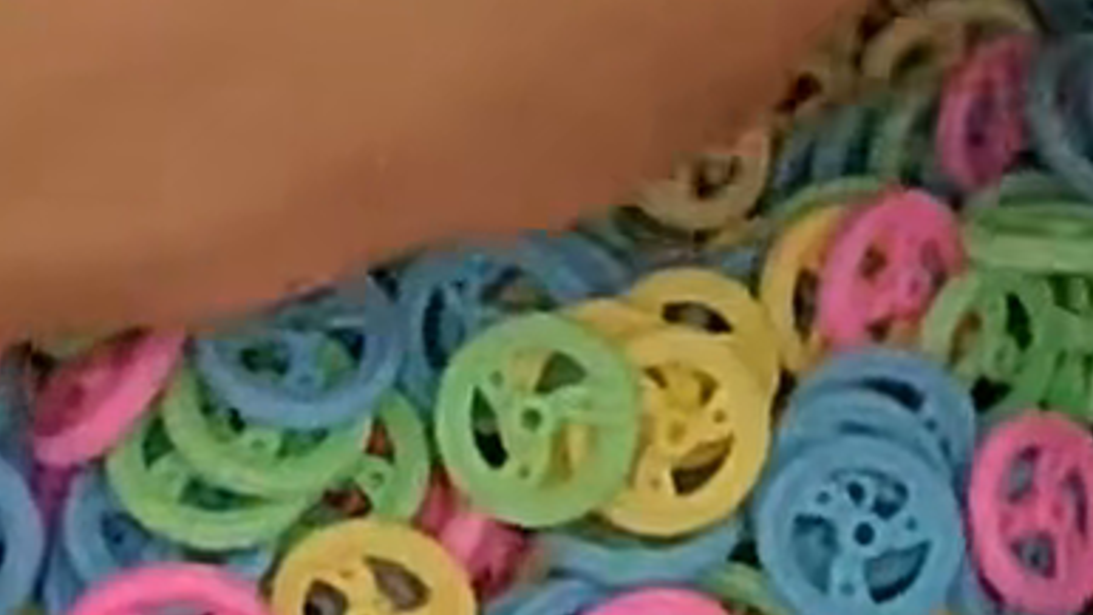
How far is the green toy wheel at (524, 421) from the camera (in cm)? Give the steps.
Edges: (536, 312), (536, 529)
Actual span ≈ 3.1 cm
Span in the image = 529 - 312 = 217 px
Focal length ≈ 2280 px
Distance from the camera = focal length · actual span / span in the image = 2280 · 3.1 / 217 = 32.6 cm
